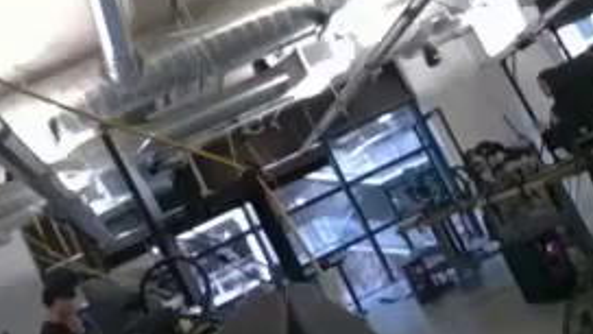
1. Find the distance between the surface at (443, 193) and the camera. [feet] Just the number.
16.9
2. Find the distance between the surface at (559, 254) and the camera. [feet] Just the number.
15.9
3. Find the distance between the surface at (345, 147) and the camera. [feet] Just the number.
17.2
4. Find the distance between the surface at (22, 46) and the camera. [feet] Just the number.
11.5
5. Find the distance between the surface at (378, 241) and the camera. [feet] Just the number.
16.9
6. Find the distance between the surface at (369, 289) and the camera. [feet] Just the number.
16.8
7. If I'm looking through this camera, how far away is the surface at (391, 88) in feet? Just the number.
17.3
